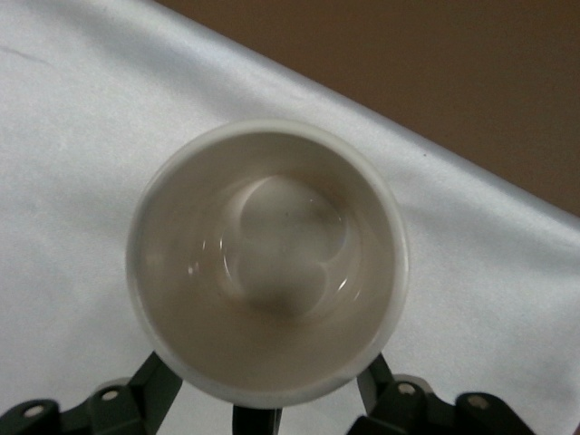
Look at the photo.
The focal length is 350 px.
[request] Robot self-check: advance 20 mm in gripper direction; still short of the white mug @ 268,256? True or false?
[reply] true
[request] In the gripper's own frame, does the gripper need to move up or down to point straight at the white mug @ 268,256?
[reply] up
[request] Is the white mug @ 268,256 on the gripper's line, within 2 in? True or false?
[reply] true
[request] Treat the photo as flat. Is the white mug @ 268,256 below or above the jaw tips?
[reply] above
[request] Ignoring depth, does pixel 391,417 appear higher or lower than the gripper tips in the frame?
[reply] lower
